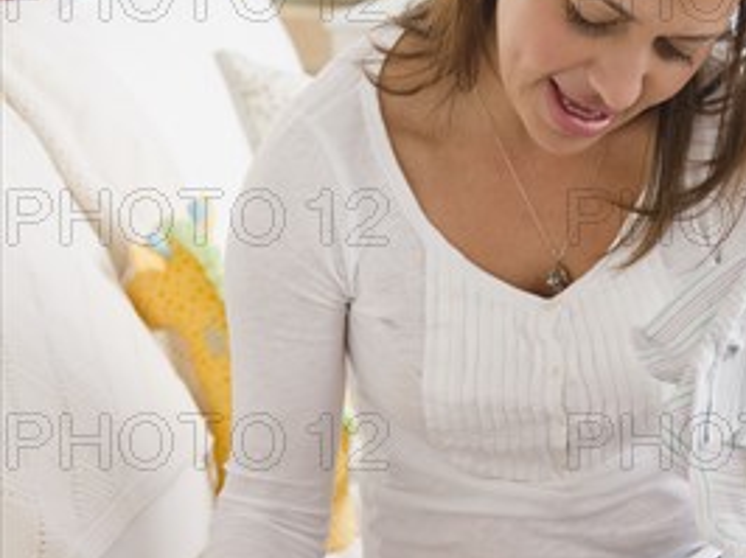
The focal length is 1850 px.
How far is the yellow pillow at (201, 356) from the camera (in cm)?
185.2
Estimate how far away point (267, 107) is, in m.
2.301
